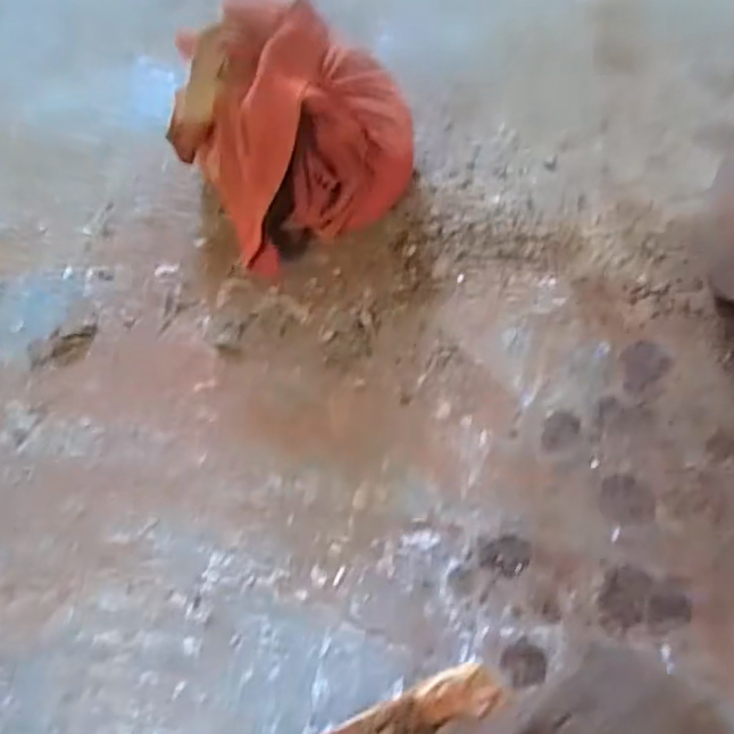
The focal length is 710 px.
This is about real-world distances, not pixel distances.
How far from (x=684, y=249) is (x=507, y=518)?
26.3cm

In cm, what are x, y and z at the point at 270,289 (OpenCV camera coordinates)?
(-7.7, -6.2, 56.8)

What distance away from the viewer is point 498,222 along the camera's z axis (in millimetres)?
585

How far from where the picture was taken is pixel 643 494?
1.601 ft

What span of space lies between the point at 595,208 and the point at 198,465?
37.6 cm

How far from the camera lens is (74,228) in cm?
59.8

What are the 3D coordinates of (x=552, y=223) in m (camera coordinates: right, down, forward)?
(0.151, -0.117, 0.582)

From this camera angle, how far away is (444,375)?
0.53 meters

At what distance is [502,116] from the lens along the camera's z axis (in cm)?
63.2

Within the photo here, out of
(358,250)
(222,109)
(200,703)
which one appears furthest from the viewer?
(358,250)

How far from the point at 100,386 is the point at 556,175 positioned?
16.03 inches

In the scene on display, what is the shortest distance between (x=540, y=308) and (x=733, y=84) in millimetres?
295

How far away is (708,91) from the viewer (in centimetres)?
63.7

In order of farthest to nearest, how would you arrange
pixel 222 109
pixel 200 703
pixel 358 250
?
pixel 358 250 → pixel 222 109 → pixel 200 703

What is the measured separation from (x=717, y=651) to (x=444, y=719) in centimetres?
24.1

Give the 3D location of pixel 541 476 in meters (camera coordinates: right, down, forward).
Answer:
(0.123, 0.077, 0.498)

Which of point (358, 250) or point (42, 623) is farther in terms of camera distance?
point (358, 250)

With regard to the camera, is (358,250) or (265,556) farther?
(358,250)

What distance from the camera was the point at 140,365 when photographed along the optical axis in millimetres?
544

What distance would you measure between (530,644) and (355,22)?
1.851 feet

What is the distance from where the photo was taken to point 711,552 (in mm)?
468

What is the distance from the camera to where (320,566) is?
1.584 feet
